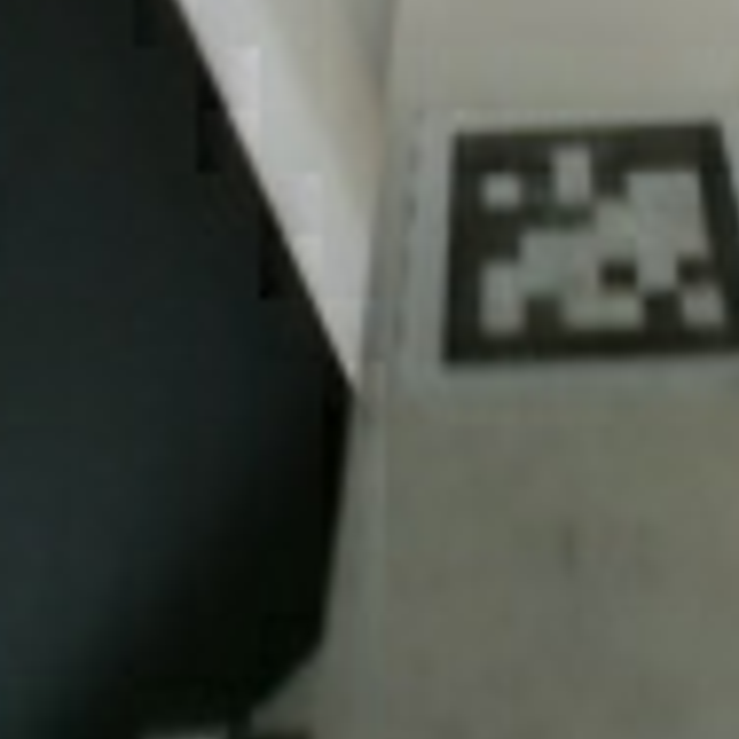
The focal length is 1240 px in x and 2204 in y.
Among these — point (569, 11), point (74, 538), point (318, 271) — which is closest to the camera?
point (569, 11)

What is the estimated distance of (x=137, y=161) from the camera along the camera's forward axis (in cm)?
15.3

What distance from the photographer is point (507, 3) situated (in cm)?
9.9

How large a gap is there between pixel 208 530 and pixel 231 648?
0.01 m

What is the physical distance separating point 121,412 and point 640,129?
9.0 centimetres

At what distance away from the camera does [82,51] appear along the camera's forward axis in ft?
0.49

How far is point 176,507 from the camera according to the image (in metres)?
0.16

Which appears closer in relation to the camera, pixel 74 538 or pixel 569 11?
pixel 569 11

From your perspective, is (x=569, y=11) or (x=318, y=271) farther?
(x=318, y=271)

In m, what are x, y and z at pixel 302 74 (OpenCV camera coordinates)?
(-0.006, -0.016, 0.121)

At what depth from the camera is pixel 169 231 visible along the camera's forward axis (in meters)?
0.15

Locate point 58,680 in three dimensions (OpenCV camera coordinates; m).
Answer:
(-0.040, 0.022, 0.171)

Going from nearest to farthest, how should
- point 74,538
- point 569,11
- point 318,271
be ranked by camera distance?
point 569,11, point 318,271, point 74,538

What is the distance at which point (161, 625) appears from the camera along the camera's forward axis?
0.17m

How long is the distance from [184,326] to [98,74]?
0.067ft

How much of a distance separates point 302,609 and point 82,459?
0.03 meters

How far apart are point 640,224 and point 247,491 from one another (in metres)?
0.09

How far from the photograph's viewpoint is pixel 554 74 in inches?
3.62

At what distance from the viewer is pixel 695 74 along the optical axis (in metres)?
0.09

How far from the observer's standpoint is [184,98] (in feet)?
0.49

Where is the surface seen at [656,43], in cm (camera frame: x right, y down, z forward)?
(2.2, -1.4, 9.3)

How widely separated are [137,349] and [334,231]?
44 millimetres
